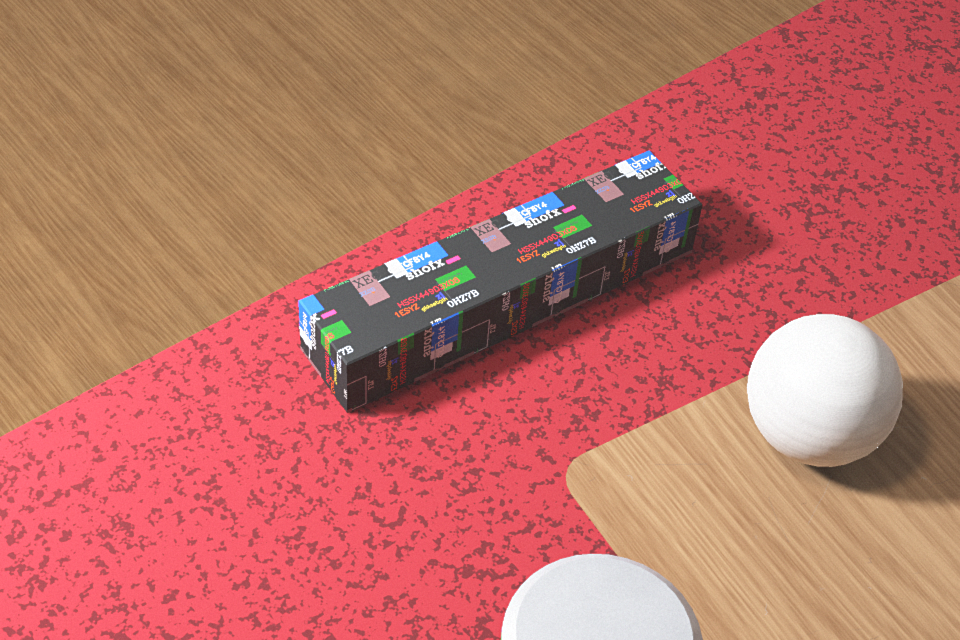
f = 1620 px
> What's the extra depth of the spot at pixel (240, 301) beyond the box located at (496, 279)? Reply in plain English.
Roughly 49.0 in farther from the camera.
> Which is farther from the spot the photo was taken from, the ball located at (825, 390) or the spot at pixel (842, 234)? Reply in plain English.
The spot at pixel (842, 234), I'd say.
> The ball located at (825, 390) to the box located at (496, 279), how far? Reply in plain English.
That's roughly 6.2 in.
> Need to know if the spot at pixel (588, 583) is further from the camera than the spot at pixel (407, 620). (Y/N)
N.
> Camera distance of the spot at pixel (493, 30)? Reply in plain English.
I'd estimate 92.4 in.
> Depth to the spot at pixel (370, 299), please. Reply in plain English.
The spot at pixel (370, 299) sits about 28.6 in away.
